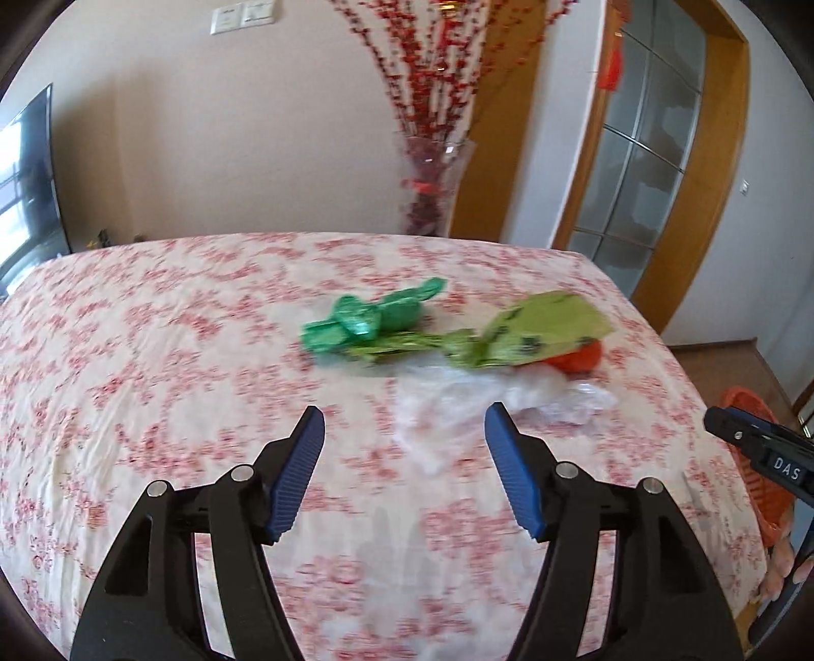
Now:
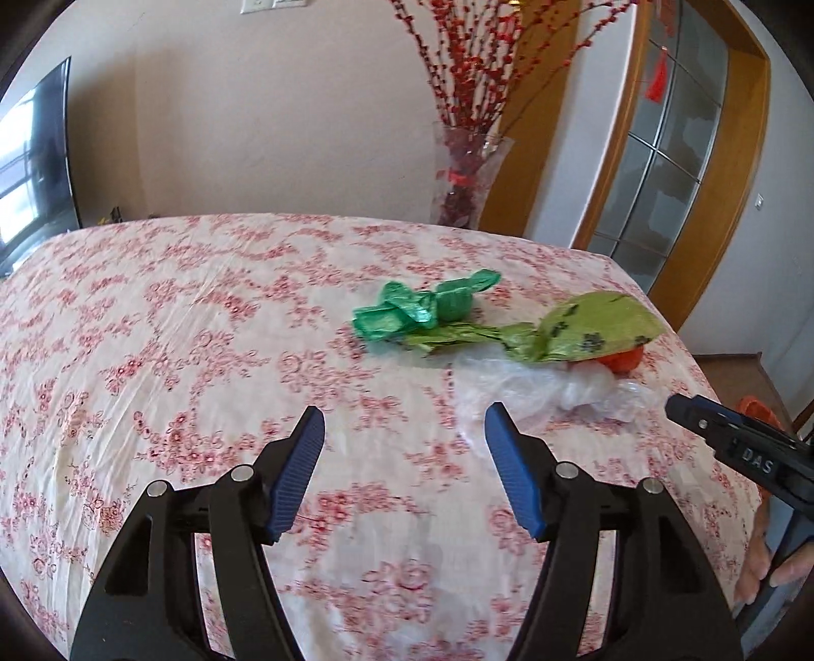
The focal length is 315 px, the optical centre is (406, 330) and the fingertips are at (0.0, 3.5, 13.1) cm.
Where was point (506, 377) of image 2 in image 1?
[447, 383]
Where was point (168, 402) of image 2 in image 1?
[144, 414]
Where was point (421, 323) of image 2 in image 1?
[360, 335]
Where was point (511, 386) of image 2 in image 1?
[451, 392]
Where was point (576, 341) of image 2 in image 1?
[515, 345]
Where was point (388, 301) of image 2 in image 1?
[334, 315]
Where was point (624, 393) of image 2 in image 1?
[577, 394]
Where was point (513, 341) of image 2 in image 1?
[452, 348]
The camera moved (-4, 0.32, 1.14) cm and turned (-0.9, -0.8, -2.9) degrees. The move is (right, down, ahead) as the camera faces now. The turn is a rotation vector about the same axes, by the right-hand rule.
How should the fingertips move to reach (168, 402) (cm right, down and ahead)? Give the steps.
Match in image 1: (144, 414)
Lens distortion: too large to triangulate
Depth ≈ 16.3 cm
Right of the camera ≈ -16.0 cm
Down from the camera ≈ 4.8 cm
Offset = (right, down, depth) - fingertips = (-16.0, 4.8, 16.3) - (0.0, 3.5, 13.1) = (-16.0, 1.3, 3.2) cm
Between the fingers? no
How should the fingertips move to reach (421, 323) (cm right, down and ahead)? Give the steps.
Match in image 1: (360, 335)
Lens distortion: small
With the camera's turn undone = (360, 335) rotated by (0.9, 0.8, 2.9) degrees = (364, 328)
Shift in x = 364 - 421 = -57 px
Pixels from centre = 364 - 406 = -42 px
Depth = (focal length · move right - pixels from centre · move ahead) / shift = (315 · (-4) - (-42) · 1.14) / (-57) = (-1260 - (-47.88)) / (-57) = -1212.12 / (-57) = 21.3 cm
Right of the camera = (x - centre x) · depth / focal length = (421 - 406) · 21.3 / 315 = 1.0 cm
Down from the camera = (y - centre y) · depth / focal length = (323 - 330) · 21.3 / 315 = -0.5 cm
Offset = (right, down, depth) - fingertips = (1.0, -0.5, 21.3) - (0.0, 3.5, 13.1) = (1.0, -4.0, 8.2) cm
Between the fingers? no
